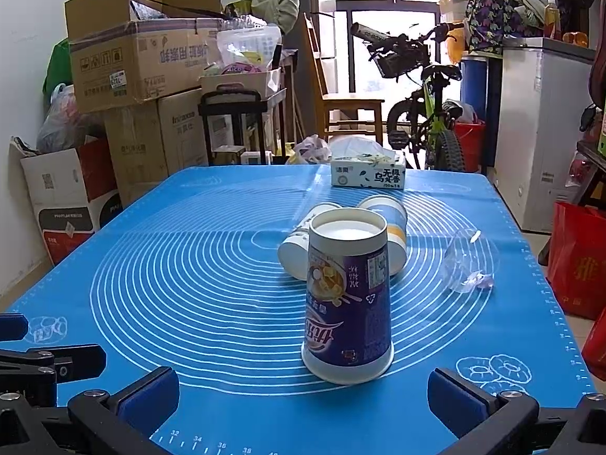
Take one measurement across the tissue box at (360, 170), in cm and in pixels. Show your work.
Physical size: about 12.9 cm
Opposite edges: (331, 169), (405, 172)
Size in the image = sqrt((405 - 331)^2 + (172 - 169)^2) = 74 px
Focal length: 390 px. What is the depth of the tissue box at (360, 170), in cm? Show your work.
Distance from the camera = focal length * physical size / size in the image = 390 * 12.9 / 74 = 68.0 cm
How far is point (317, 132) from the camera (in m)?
2.117
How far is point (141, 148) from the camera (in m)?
1.008
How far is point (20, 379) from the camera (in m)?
0.116
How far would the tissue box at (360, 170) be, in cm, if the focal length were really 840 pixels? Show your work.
Distance from the camera = focal length * physical size / size in the image = 840 * 12.9 / 74 = 146.4 cm
